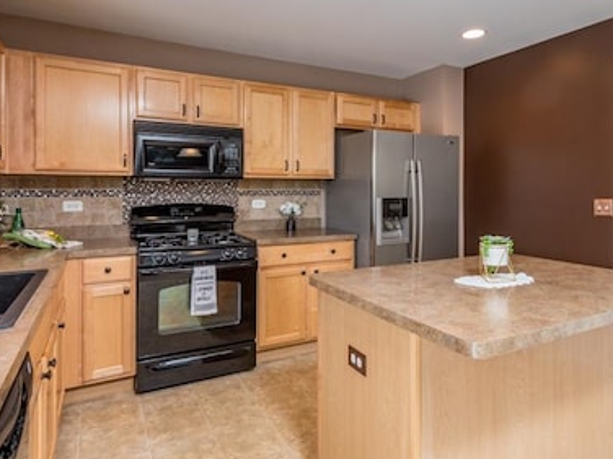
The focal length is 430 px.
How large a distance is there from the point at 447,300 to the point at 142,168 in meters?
2.30

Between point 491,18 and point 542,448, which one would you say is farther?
point 491,18

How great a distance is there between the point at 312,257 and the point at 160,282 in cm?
112

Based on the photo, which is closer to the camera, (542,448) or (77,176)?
(542,448)

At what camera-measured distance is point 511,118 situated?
3.48 metres

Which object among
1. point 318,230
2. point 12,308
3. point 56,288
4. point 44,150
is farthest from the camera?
point 318,230

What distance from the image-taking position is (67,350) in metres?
2.60

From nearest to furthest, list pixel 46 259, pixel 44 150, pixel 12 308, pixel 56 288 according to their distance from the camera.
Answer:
pixel 12 308 → pixel 56 288 → pixel 46 259 → pixel 44 150

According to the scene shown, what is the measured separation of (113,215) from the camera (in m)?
3.27

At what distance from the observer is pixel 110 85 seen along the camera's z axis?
2.87 meters

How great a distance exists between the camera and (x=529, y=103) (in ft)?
10.9

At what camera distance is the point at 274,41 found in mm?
3227

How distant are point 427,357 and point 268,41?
2.69 m

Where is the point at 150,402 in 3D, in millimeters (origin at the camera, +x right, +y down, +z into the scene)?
(-926, 1023, 2732)

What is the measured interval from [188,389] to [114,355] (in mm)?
504

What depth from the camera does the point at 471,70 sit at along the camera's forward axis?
3.82 meters

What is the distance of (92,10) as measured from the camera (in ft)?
8.85

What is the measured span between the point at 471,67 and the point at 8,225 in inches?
153

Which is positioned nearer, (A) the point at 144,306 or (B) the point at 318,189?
(A) the point at 144,306

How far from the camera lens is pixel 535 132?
10.9ft

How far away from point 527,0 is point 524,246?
186 cm

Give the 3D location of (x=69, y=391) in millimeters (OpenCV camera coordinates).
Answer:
(-1386, 935, 2684)

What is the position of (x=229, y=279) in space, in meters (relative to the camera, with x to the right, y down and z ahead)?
(-0.52, 0.32, 2.99)
